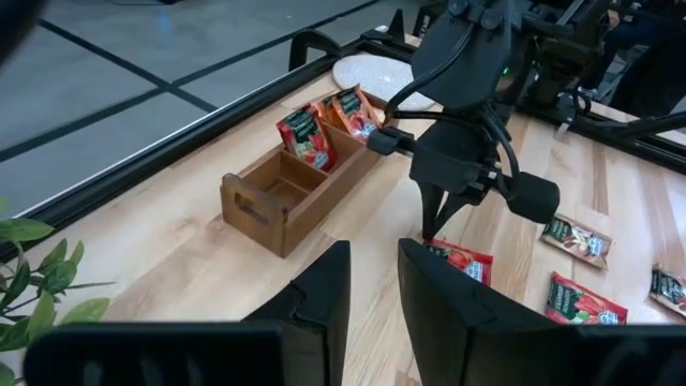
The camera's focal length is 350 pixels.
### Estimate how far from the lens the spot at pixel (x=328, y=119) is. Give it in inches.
16.5 in

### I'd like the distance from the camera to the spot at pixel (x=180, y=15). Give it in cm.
290.5 cm

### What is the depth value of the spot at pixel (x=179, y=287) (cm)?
29.4 cm

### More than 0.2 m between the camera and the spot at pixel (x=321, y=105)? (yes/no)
Yes

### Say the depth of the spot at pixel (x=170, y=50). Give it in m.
2.415 m

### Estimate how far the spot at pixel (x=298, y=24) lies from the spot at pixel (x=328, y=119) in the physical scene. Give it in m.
3.164 m

